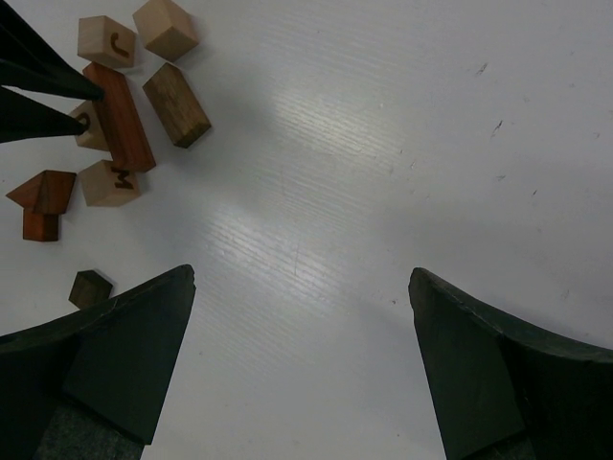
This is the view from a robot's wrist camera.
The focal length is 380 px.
Which side should I shove the tan cube near column 109, row 186 from, right or left, so it slides out of the frame across the closer side edge? Answer: Right.
Compared with panning left, does panning the camera right carry more or less chance of the block near column 165, row 26 blocking the middle of the view? Answer: Less.
